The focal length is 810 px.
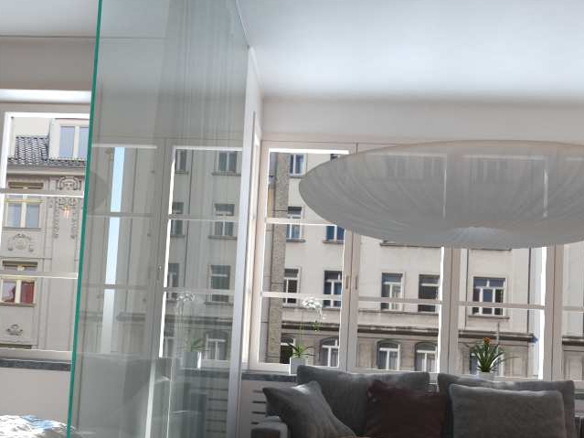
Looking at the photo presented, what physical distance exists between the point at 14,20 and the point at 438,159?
10.1ft

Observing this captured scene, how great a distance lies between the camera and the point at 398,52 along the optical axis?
5028mm

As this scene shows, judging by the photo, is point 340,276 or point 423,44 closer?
point 423,44

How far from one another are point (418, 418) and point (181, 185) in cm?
234

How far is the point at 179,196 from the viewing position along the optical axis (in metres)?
3.05

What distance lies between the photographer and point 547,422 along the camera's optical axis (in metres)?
4.63

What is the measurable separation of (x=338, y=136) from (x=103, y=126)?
3.90 metres

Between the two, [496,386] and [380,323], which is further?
[380,323]

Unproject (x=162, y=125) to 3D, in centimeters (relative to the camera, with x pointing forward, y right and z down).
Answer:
(272, -43, -31)

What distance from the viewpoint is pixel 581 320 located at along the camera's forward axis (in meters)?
52.8

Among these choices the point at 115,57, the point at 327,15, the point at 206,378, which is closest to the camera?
the point at 115,57

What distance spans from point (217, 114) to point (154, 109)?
1.31 metres

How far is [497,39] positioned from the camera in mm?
4785

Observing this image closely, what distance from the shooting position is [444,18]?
4.54m

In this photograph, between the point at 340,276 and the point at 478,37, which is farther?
the point at 340,276

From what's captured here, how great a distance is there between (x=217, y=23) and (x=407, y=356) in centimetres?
5727

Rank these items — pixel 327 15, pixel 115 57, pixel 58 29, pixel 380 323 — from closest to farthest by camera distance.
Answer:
pixel 115 57, pixel 327 15, pixel 58 29, pixel 380 323

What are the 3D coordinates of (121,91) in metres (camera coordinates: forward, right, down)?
(2.21, -0.46, -0.34)

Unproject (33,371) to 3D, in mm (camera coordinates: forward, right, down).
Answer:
(4733, -1557, 915)

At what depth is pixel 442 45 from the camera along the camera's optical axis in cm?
489

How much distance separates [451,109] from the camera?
231 inches

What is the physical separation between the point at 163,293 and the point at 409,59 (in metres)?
2.88

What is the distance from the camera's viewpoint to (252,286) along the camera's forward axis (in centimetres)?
572
